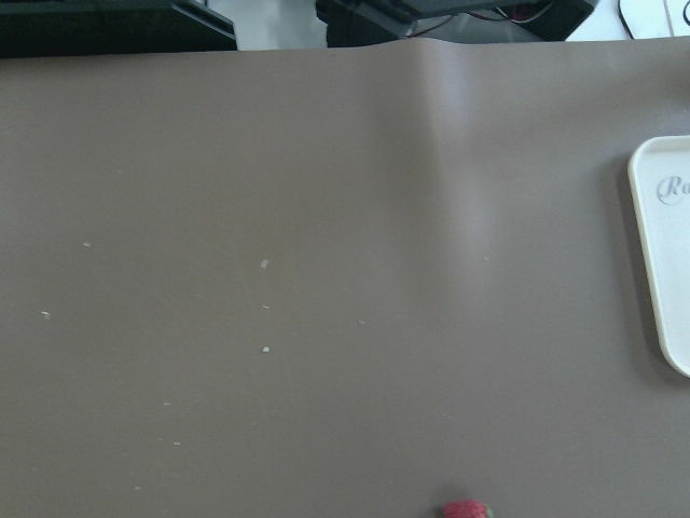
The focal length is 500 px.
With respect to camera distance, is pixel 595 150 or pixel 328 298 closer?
pixel 328 298

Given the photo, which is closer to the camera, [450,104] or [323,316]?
[323,316]

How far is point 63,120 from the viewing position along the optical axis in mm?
434

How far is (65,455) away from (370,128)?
36.4 cm

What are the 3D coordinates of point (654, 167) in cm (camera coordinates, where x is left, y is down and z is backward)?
(-28.7, -8.7, -46.4)

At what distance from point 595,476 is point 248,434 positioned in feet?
0.925

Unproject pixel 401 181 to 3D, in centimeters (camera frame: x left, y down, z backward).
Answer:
(-5.0, -7.1, -44.5)

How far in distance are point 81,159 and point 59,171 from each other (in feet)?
0.066

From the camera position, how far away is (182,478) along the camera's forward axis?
1.259ft

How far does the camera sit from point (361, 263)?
0.427 metres

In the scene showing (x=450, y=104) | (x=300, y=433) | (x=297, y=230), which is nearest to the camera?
(x=300, y=433)

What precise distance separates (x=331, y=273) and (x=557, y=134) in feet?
0.814

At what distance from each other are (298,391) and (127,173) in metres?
0.234

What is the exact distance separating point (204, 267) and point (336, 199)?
12.6 cm

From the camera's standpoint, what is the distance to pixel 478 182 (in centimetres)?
45.0

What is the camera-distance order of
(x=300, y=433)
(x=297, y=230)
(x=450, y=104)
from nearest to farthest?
(x=300, y=433) < (x=297, y=230) < (x=450, y=104)

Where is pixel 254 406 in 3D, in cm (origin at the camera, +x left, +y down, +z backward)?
(7.2, 11.4, -39.8)

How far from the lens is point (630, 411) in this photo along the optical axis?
1.372ft

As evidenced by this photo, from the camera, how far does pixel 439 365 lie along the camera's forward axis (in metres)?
0.415

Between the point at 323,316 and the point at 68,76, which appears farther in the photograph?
the point at 68,76

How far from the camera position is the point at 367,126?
0.452 meters

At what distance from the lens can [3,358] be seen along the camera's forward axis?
392 millimetres

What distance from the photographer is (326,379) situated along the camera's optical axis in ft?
1.333
